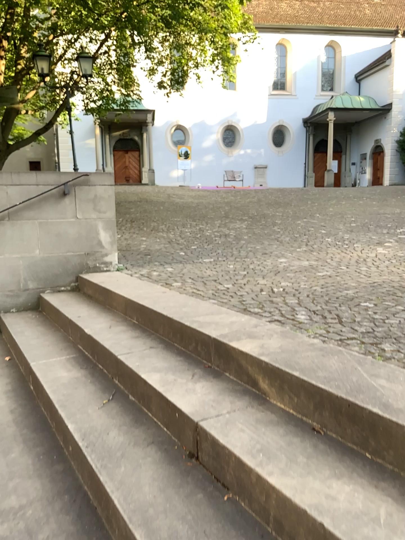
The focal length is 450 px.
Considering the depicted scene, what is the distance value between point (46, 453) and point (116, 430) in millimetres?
395

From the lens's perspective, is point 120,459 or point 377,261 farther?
point 377,261

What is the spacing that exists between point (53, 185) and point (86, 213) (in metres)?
0.37

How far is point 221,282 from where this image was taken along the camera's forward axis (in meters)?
3.46

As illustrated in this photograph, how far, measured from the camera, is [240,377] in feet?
6.32

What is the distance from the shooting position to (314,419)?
1.52 meters

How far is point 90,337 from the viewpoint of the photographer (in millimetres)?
2639

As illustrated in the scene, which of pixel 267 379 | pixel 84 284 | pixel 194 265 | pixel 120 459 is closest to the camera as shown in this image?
pixel 120 459

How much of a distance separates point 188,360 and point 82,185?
2498 millimetres

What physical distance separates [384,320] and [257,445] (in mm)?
1210

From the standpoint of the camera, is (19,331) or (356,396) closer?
(356,396)

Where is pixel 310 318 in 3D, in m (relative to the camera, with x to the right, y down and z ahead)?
(0.57, 0.29, 2.39)

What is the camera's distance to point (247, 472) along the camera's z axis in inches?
53.9

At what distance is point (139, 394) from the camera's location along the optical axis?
204cm

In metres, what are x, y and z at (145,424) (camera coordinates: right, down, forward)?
(-0.23, 0.65, 1.84)

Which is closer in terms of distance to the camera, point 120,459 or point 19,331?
point 120,459

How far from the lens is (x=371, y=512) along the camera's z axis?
3.58 feet

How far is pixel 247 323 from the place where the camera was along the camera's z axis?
7.17ft

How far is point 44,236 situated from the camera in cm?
403

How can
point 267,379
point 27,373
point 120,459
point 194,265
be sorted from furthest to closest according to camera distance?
1. point 194,265
2. point 27,373
3. point 267,379
4. point 120,459

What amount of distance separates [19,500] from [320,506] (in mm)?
1078

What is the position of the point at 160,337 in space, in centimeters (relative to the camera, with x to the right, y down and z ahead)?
(-23, 42, 257)

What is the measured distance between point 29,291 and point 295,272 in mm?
2320
